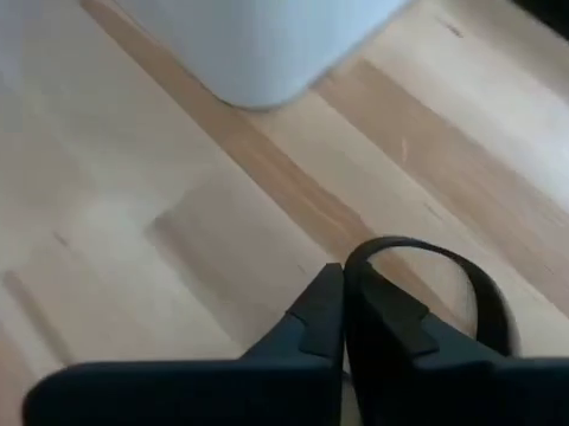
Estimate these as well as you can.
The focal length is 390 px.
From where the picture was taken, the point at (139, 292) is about 14.0 centimeters away.
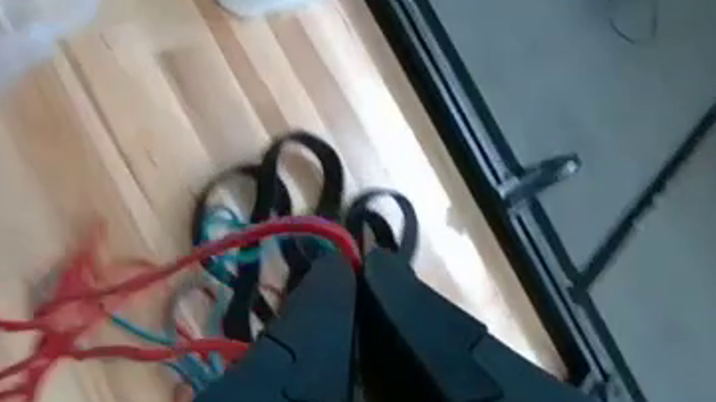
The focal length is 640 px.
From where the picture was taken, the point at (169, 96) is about 34.4 centimeters away.
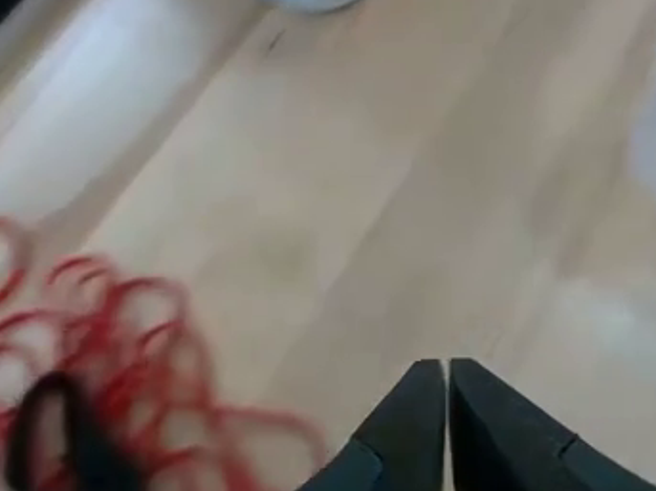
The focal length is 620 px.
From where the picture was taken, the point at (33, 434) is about 21.4 centimeters away.
